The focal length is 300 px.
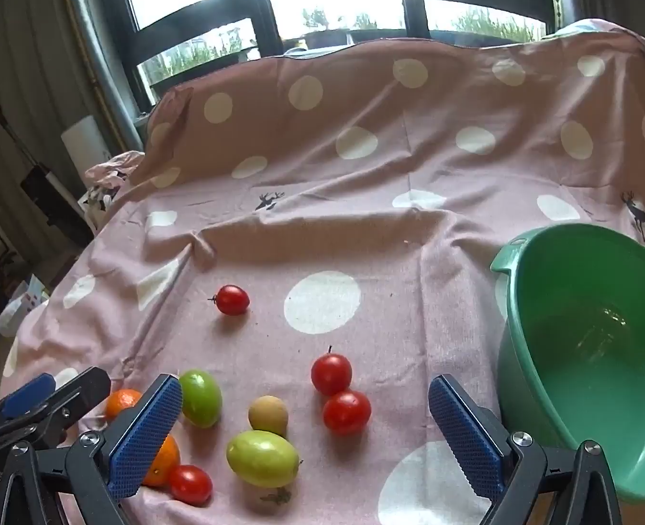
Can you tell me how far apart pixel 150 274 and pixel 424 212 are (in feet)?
0.987

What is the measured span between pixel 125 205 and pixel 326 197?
1.428 feet

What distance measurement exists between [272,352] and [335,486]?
0.384 feet

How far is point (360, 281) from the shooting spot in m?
0.267

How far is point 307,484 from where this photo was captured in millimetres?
143

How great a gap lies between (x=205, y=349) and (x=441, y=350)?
193 millimetres

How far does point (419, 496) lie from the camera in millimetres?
121

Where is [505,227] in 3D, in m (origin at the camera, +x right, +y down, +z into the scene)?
(0.202, -0.043, 0.282)

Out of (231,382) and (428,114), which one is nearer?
(231,382)

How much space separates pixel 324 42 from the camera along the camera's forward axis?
1.003 m

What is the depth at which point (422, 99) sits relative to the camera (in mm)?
444

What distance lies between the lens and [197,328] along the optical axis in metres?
0.258

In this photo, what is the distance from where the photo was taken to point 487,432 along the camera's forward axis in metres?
0.066

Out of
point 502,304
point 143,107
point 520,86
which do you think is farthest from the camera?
point 143,107

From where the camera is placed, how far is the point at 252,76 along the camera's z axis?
1.636ft

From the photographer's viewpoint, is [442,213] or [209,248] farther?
[209,248]

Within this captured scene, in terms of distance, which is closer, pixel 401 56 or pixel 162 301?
pixel 162 301

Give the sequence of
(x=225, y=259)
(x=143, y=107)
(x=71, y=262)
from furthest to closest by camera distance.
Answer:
(x=71, y=262)
(x=143, y=107)
(x=225, y=259)

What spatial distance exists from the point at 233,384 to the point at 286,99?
50.3 centimetres

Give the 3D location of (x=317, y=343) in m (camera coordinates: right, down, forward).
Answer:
(-0.003, 0.063, 0.226)

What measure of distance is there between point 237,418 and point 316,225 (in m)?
0.195

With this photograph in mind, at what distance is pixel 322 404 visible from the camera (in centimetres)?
18.6

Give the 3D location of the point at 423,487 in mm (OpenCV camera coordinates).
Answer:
(60, 124, 123)
